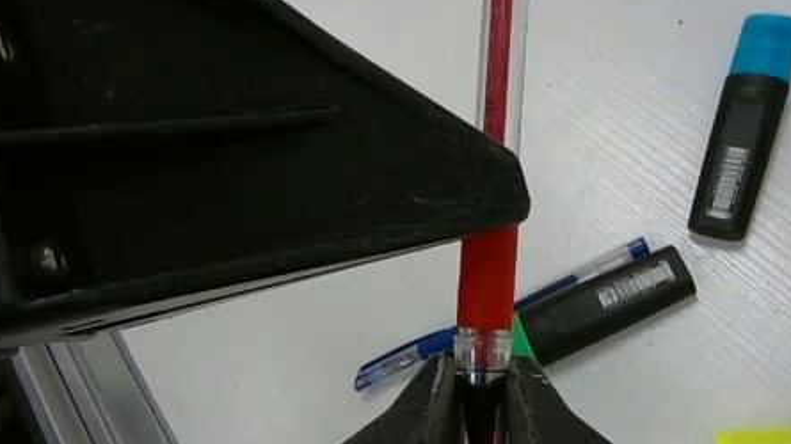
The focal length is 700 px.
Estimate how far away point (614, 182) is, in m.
0.326
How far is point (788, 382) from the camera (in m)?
0.271
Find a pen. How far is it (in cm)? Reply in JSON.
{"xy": [375, 368], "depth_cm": 33.0}
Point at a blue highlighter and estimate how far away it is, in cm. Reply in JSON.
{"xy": [756, 87], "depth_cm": 30.0}
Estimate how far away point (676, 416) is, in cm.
28.1
